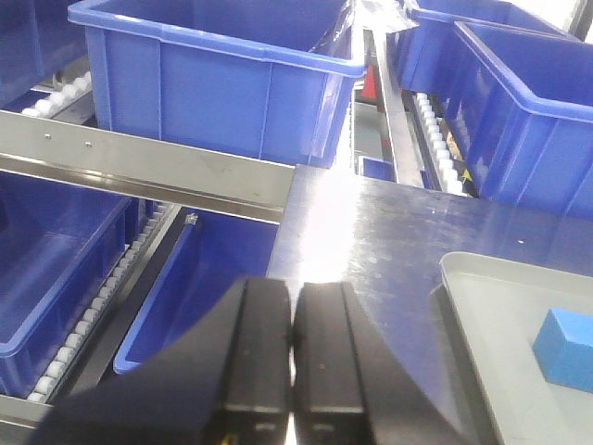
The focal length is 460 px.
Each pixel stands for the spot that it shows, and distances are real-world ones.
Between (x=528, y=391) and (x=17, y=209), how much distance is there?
131.5cm

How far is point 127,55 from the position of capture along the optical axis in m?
0.556

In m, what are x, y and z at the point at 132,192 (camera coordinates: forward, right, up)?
(0.667, -0.225, 0.012)

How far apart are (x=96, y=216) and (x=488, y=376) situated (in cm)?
115.6

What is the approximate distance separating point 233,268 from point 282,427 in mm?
1179

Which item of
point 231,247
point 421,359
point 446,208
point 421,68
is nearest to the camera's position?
point 421,359

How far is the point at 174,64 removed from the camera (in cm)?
55.2

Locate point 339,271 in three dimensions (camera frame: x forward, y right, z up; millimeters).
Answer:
(386, 44, -59)

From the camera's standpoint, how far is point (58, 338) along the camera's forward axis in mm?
983

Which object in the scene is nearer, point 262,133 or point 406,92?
point 262,133

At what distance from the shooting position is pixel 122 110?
600 millimetres

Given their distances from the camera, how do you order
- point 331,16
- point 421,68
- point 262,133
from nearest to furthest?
point 262,133, point 331,16, point 421,68

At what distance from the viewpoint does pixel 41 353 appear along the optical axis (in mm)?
911

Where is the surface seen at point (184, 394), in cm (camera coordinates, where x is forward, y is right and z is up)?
(6.8, -1.5, -2.8)

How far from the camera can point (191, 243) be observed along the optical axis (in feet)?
3.640

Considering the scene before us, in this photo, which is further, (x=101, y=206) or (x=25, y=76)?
(x=101, y=206)

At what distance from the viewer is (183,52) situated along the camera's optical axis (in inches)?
21.32

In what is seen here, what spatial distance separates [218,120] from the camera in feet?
1.917

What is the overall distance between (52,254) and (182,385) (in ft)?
4.290

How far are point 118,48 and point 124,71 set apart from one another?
0.028 metres

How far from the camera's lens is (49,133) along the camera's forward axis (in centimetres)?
62.5

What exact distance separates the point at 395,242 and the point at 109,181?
426mm

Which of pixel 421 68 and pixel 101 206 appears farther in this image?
pixel 101 206
